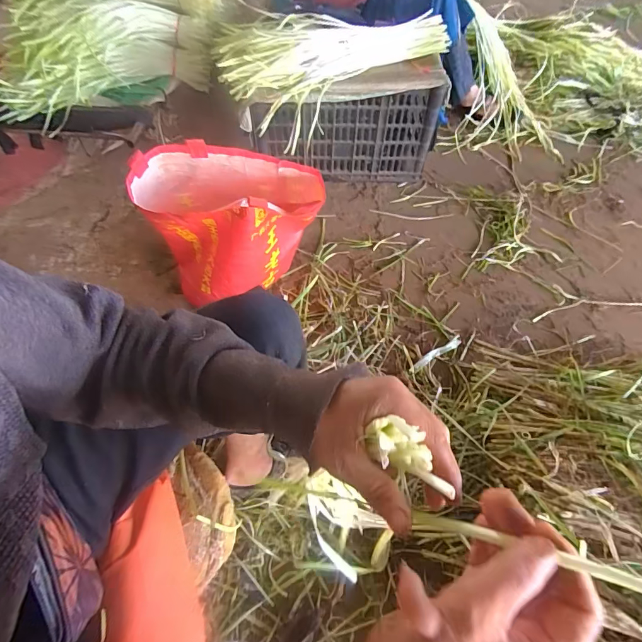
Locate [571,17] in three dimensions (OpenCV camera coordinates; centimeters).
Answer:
(95.3, -115.3, 152.1)

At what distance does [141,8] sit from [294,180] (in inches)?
30.94

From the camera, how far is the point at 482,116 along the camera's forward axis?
4.568 feet

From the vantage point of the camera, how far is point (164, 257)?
1.046 m

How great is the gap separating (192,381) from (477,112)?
1.464 metres

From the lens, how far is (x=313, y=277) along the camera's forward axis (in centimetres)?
102.4

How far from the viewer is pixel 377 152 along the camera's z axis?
3.854ft

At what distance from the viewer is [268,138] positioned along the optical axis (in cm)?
111.8

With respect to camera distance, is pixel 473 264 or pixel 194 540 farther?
pixel 473 264

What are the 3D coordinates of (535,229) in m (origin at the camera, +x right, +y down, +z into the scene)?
(0.623, -0.266, 1.160)

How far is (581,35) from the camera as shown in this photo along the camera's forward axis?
1.491 metres

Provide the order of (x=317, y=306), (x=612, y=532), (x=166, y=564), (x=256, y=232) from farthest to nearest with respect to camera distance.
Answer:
(x=317, y=306) > (x=256, y=232) > (x=612, y=532) > (x=166, y=564)

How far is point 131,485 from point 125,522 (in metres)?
0.091

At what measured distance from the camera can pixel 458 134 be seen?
1409 mm

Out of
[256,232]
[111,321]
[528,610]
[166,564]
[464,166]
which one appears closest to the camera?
[528,610]

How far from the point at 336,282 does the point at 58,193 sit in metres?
0.892

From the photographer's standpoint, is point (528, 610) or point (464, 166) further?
point (464, 166)

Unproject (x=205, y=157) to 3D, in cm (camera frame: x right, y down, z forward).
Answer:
(-20.8, -29.4, 71.8)

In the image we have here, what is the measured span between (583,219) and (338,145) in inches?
30.15

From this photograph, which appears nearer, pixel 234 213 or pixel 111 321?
pixel 111 321

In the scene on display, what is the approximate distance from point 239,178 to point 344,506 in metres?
0.620

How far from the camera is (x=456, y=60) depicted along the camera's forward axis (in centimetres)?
118.7

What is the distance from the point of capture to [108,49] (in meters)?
1.088
